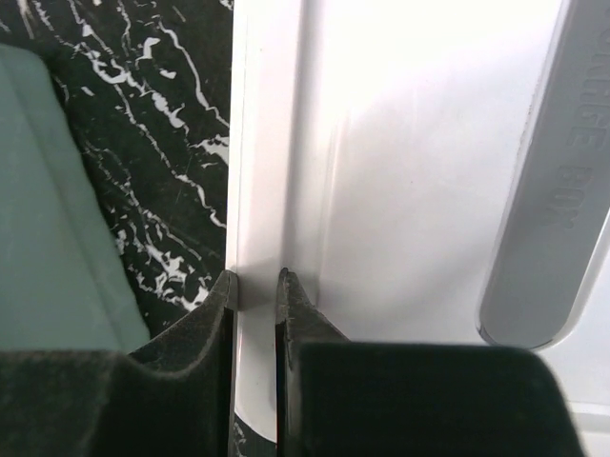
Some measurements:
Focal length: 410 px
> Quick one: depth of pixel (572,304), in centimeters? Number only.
15.7
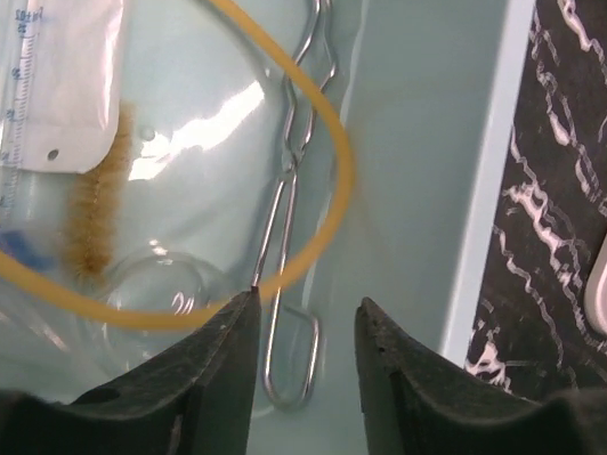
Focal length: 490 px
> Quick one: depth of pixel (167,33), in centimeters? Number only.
25.7
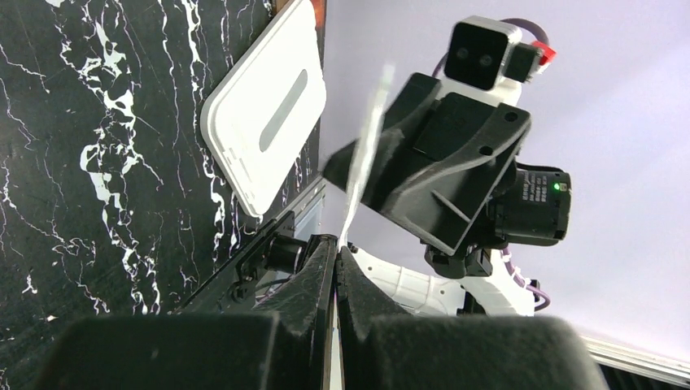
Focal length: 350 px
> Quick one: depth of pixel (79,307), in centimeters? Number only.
28.3
